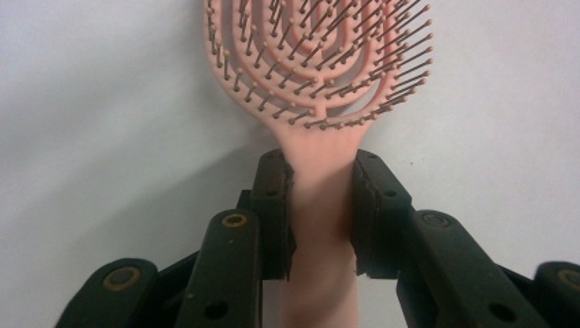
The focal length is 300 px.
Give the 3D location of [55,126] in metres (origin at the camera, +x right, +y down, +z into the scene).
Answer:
(-0.084, -0.014, 0.105)

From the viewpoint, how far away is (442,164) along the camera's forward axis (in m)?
0.125

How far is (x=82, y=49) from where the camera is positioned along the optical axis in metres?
0.107

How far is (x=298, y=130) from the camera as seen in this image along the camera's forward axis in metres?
0.083

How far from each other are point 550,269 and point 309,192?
0.181 feet

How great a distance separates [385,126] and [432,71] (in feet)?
0.105

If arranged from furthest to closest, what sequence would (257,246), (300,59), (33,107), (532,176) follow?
(532,176) → (33,107) → (300,59) → (257,246)

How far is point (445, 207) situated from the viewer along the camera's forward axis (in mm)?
125

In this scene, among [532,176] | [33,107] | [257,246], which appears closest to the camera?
[257,246]

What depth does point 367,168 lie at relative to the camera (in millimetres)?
84

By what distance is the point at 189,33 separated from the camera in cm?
11.2

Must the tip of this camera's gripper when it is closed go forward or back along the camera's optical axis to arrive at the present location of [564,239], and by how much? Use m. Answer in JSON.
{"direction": "forward", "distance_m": 0.020}

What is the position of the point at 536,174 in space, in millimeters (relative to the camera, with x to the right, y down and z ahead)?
(110, 4, 131)

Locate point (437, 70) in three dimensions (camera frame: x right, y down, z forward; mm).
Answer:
(62, -40, 125)

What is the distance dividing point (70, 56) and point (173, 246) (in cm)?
7.8

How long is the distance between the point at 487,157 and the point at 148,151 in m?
0.139

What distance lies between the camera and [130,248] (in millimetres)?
108

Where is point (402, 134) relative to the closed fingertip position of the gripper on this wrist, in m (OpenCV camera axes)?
(0.037, -0.020, 0.009)

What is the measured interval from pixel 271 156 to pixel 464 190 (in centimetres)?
8.8

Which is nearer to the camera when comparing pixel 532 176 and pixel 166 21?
pixel 166 21

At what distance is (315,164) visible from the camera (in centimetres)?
8.4

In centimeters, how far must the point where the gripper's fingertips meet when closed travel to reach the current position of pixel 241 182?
2.8

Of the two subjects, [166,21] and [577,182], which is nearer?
[166,21]

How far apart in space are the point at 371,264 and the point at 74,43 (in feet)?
0.408

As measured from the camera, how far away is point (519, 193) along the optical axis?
130 millimetres

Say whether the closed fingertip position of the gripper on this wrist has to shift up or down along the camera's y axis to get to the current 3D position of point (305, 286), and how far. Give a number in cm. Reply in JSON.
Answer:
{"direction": "down", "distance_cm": 2.7}

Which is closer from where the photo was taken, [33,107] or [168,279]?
[168,279]
